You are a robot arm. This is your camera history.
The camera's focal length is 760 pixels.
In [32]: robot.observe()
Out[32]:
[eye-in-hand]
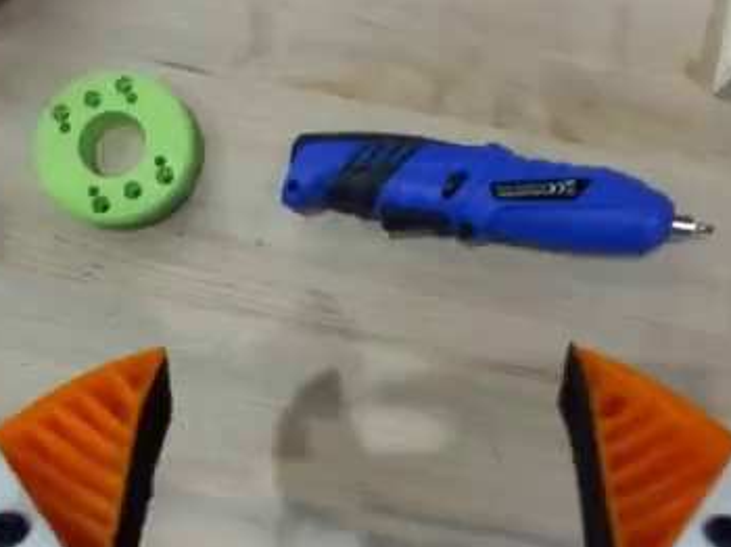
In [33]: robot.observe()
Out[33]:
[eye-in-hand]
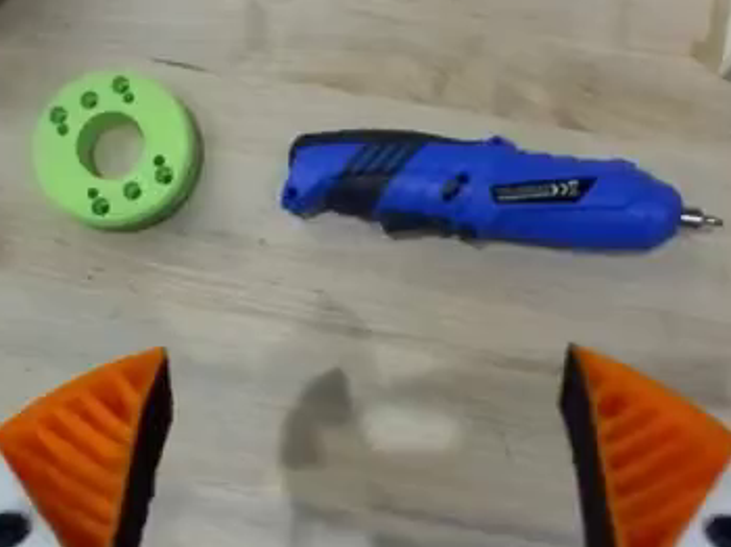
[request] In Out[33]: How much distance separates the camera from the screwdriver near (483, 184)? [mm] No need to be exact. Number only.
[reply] 381
